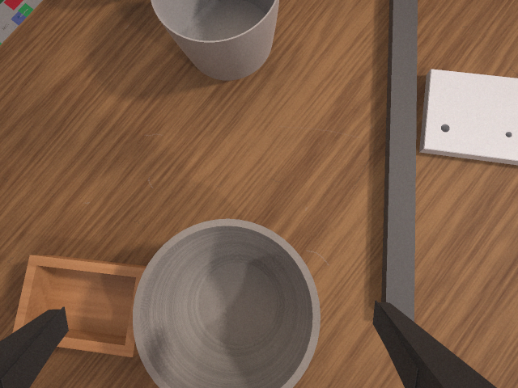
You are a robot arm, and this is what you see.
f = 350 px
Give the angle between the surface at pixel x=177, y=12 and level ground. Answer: 82°
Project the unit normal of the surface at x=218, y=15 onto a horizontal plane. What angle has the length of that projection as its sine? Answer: 0°
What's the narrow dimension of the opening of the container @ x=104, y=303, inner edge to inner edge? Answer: 4.4 cm
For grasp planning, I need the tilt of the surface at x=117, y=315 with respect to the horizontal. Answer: 0°
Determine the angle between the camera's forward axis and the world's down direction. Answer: 12°
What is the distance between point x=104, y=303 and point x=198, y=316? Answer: 7.0 cm
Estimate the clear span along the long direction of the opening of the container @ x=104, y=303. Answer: 7.2 cm
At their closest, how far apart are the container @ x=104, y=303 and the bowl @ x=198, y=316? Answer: 1.4 cm
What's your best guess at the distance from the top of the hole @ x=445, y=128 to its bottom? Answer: 0.7 cm
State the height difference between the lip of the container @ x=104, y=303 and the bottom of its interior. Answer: 2.3 cm
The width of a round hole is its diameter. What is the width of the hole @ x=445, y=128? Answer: 0.6 cm
